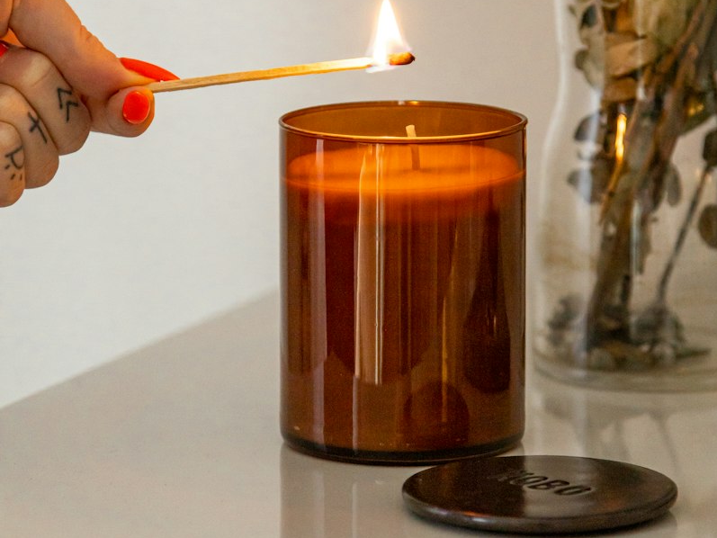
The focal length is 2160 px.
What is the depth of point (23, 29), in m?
0.70
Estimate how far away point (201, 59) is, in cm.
103.5
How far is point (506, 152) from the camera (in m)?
0.71
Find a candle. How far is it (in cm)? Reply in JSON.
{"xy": [404, 280], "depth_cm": 68.8}
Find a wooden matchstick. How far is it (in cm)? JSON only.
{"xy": [277, 72], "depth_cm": 65.8}
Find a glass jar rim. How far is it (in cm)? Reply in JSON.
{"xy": [464, 137], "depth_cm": 69.7}
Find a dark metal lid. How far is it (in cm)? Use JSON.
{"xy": [538, 495], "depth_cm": 65.1}
